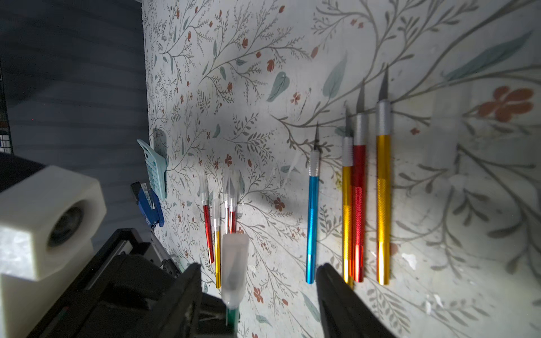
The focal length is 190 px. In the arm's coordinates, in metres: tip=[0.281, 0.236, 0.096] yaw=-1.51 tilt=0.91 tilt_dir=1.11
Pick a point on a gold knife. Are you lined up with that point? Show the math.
Gold knife: pixel (346, 217)
Where the gripper would land, going straight down: (342, 229)
Offset right in the picture ≈ 0.006 m
Offset up in the picture ≈ 0.013 m
Picture right, in the arm's axes = (cos(yaw), sin(yaw)) = (cos(-1.51), sin(-1.51)) = (0.061, -0.998)
Picture up, in the arm's axes = (-sin(yaw), cos(yaw)) = (0.998, 0.061)
Move = offset right · picture right + offset up · picture up = 0.006 · (0.061, -0.998) + 0.013 · (0.998, 0.061) = (0.013, -0.005) m
Goal = tip + move = (0.281, 0.236) + (0.013, -0.005) = (0.294, 0.231) m
Distance to move = √(0.013² + (-0.005)²) = 0.014 m
Lined up (within 0.02 m)? 0.014 < 0.02, so yes
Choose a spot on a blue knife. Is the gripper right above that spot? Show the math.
Blue knife: pixel (313, 223)
Where the gripper would land, going straight down: (342, 229)
Offset right in the picture ≈ -0.023 m
Offset up in the picture ≈ 0.000 m
Picture right, in the arm's axes = (cos(yaw), sin(yaw)) = (cos(-1.51), sin(-1.51)) = (0.061, -0.998)
Picture up, in the arm's axes = (-sin(yaw), cos(yaw)) = (0.998, 0.061)
Move = offset right · picture right + offset up · picture up = -0.023 · (0.061, -0.998) + 0.000 · (0.998, 0.061) = (-0.001, 0.023) m
Goal = tip + move = (0.281, 0.236) + (-0.001, 0.023) = (0.280, 0.259) m
Distance to move = √((-0.001)² + 0.023²) = 0.023 m
Lined up (within 0.02 m)? 0.023 ≥ 0.02, so no
